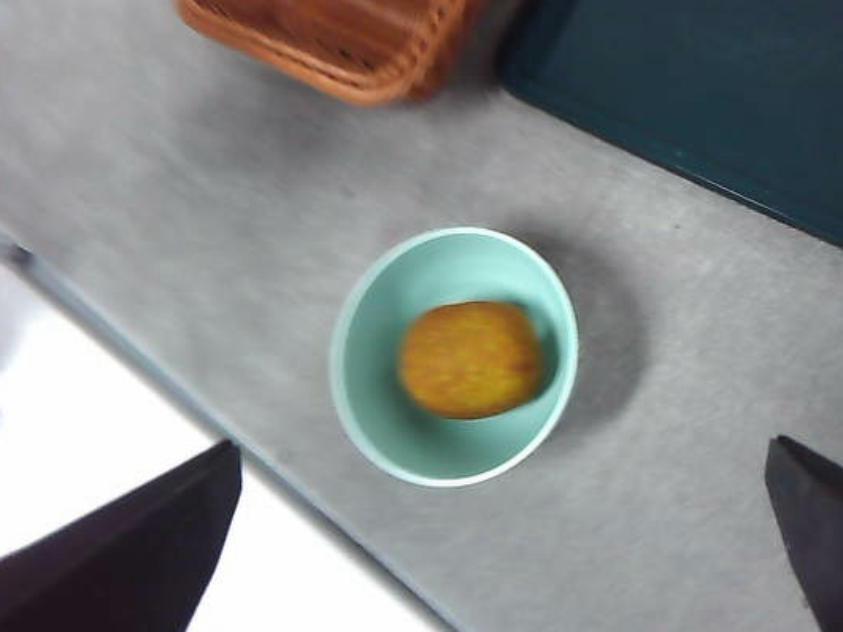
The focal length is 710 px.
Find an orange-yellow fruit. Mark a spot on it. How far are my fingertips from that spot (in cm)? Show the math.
Where the fingertips would meet: pixel (508, 461), depth ≈ 12.3 cm
Orange-yellow fruit: pixel (469, 359), depth ≈ 33.7 cm
Ahead = object depth − fingertip depth = 33.7 − 12.3 = 21.4 cm
Right of the fingertips ≈ -1.7 cm
Down from the fingertips ≈ 0.3 cm
Straight-line distance = √(ahead² + right² + down²) = √(21.4² + (-1.7)² + 0.3²) = 21.5 cm
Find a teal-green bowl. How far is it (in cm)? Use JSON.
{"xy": [364, 388], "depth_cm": 34.1}
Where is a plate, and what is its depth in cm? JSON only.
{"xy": [761, 70], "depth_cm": 36.7}
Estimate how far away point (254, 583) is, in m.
0.390
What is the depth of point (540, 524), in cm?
35.2
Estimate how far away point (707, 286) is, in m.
0.353
